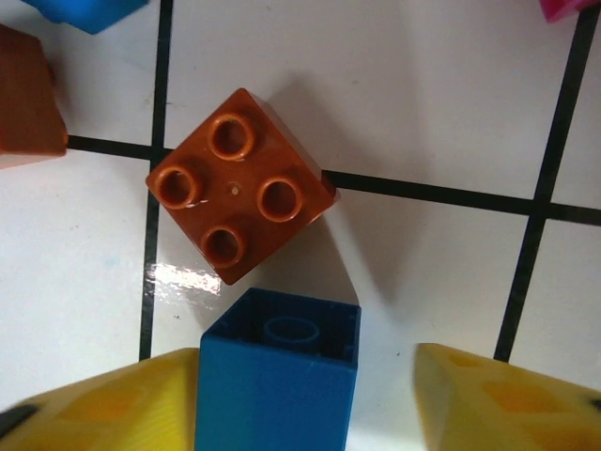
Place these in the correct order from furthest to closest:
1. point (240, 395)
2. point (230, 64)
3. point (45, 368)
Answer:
point (45, 368), point (230, 64), point (240, 395)

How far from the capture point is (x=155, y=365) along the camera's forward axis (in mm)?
80

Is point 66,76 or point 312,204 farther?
point 66,76

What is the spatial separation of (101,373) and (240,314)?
63mm

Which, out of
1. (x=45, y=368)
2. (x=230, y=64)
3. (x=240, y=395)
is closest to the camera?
(x=240, y=395)

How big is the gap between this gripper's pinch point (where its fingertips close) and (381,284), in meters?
0.028

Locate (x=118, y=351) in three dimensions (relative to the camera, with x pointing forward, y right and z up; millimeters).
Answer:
(116, -57, -39)

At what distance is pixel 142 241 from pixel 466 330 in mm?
93

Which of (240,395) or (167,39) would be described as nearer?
(240,395)

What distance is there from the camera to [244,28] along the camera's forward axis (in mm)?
93

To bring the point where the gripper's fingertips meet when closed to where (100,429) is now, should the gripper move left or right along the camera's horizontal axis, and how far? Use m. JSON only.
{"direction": "left", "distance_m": 0.033}

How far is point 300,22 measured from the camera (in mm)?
90

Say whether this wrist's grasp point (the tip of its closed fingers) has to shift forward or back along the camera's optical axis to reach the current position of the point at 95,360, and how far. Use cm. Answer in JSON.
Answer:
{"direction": "forward", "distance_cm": 2.5}

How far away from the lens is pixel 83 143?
10.6 centimetres

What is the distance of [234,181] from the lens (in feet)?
0.263

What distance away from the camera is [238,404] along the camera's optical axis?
7.4 cm

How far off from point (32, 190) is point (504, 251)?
0.442ft

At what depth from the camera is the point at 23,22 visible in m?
0.104

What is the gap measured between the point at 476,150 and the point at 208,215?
0.212 ft

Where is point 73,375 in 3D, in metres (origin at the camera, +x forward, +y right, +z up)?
(0.121, -0.075, -0.048)

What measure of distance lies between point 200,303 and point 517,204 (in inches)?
3.46

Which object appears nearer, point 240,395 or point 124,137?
point 240,395

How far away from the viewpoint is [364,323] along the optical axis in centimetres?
10.0

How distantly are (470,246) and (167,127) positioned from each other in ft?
0.279

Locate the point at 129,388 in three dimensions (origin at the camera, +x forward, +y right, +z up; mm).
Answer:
(71, -33, -31)

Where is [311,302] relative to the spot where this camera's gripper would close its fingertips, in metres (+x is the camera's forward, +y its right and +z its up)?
(0.003, 0.001, 0.016)

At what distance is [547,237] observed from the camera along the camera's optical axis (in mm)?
88
